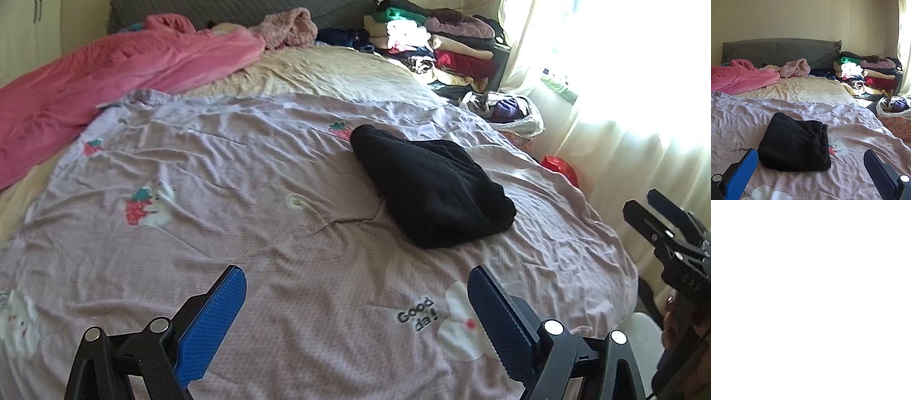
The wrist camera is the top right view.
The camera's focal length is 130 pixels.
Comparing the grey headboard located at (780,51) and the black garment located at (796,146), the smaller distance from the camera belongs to the black garment.
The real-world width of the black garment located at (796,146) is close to 19 cm.
